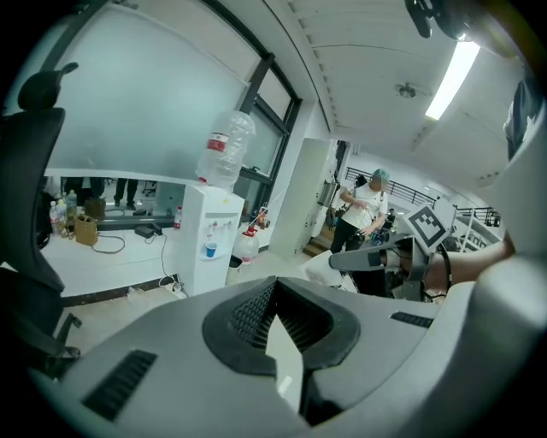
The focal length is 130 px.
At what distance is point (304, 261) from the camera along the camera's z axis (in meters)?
2.156

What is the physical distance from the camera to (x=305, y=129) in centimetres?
178.4

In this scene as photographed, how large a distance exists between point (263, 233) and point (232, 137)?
142.6cm

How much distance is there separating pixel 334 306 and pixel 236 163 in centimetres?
81.6

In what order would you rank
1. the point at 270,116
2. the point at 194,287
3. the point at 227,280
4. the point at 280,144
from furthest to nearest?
the point at 280,144 > the point at 270,116 > the point at 227,280 > the point at 194,287

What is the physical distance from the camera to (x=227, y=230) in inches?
34.20

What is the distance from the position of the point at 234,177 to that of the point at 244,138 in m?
0.247

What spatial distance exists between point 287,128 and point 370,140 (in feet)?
6.730

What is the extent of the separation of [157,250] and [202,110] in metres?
1.231

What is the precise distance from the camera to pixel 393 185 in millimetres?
5421

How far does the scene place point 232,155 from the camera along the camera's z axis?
688mm

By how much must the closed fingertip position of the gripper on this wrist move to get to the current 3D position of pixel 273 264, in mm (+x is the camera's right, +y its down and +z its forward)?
(-25, 609, 1630)

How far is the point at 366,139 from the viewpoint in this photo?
91.56 inches

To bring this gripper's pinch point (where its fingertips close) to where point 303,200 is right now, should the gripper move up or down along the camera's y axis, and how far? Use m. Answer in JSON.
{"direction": "up", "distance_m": 0.296}

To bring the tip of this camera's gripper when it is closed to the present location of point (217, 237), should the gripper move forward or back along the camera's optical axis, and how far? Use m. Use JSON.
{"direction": "forward", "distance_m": 0.708}

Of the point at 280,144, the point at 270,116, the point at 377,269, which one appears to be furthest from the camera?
the point at 280,144

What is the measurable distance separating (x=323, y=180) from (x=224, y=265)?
1773mm

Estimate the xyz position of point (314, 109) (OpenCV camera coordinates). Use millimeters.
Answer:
(664, -1797, 1742)

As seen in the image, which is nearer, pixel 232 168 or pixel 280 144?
pixel 232 168

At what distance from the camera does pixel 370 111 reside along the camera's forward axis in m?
1.644

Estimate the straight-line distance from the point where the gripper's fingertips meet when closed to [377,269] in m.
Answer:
0.151

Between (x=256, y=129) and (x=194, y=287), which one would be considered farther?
(x=256, y=129)

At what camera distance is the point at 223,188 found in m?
0.766

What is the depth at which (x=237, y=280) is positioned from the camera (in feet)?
4.001

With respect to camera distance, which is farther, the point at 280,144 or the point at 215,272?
the point at 280,144

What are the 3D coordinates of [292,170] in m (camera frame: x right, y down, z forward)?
(0.280, -0.712, 1.889)

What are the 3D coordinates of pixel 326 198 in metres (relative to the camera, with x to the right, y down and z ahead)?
(0.872, -0.313, 2.081)
